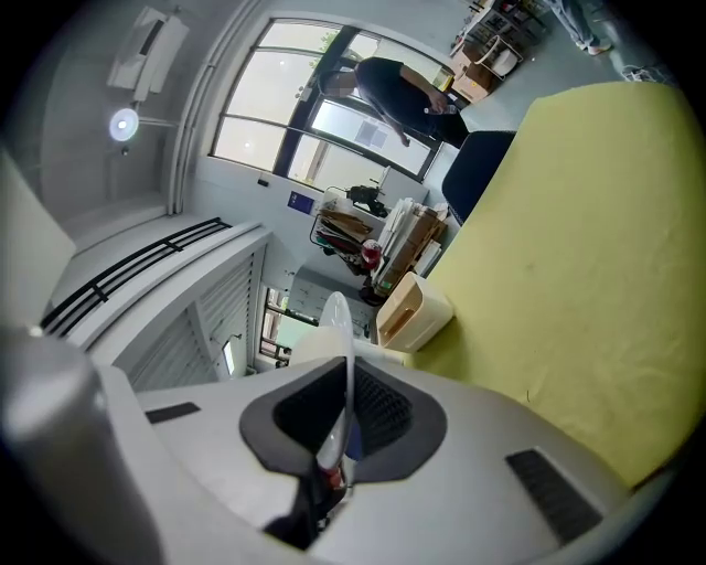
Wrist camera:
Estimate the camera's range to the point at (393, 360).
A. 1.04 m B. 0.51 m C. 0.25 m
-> B
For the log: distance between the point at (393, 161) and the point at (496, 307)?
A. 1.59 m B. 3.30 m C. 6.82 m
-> B
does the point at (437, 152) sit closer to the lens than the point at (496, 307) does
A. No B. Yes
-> A
